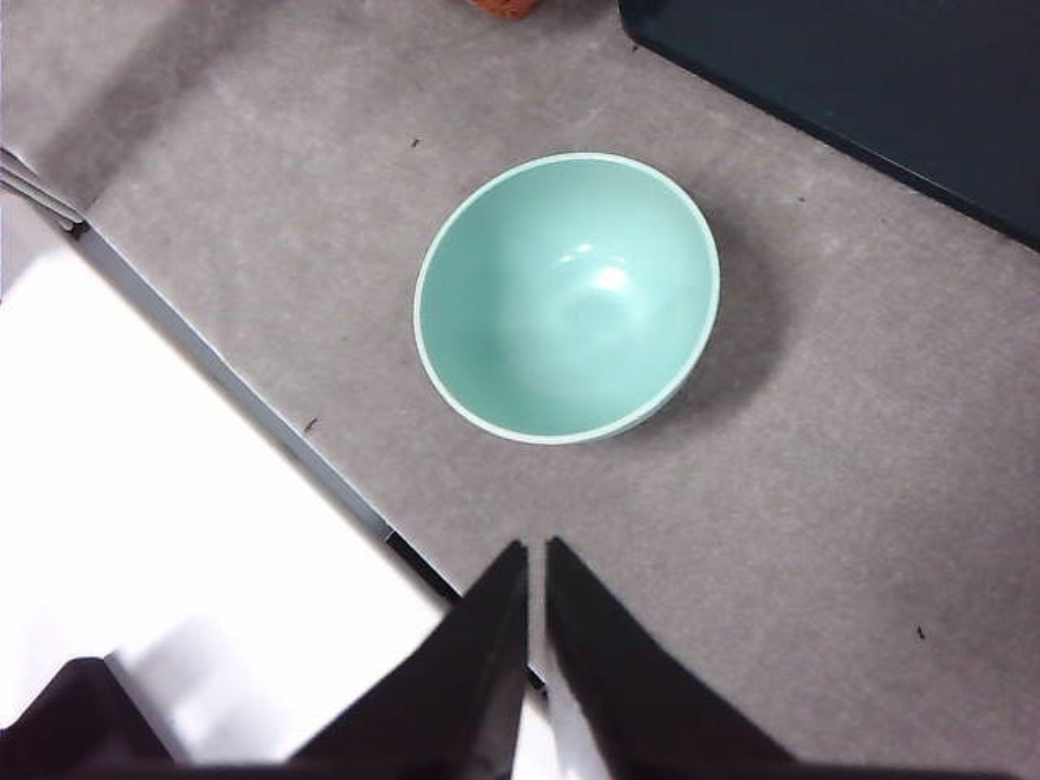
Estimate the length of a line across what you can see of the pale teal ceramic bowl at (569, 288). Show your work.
True span ≈ 12.1 cm
Edges: (415, 298), (717, 298)
Apparent span = 717 - 415 = 302 px
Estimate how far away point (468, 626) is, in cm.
9.1
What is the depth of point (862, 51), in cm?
32.9
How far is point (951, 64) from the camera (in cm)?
31.5
